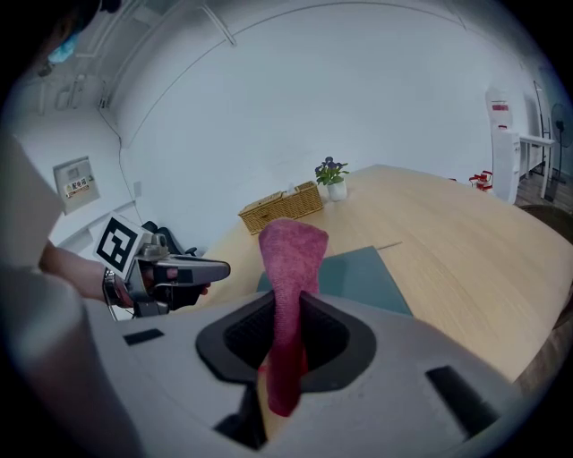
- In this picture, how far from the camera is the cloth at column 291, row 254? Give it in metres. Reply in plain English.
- Somewhere near 0.112 metres.
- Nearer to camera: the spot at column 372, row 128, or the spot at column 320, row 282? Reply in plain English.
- The spot at column 320, row 282 is closer.
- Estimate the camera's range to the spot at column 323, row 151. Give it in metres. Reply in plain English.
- Maybe 0.841 metres.
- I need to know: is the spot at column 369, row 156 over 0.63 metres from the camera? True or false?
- true
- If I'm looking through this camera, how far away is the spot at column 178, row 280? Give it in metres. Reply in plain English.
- Somewhere near 0.137 metres.
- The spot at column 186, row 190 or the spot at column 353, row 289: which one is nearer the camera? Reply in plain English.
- The spot at column 353, row 289, I think.
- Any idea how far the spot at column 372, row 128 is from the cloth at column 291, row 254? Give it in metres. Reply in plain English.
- About 1.067 metres, straight-line.
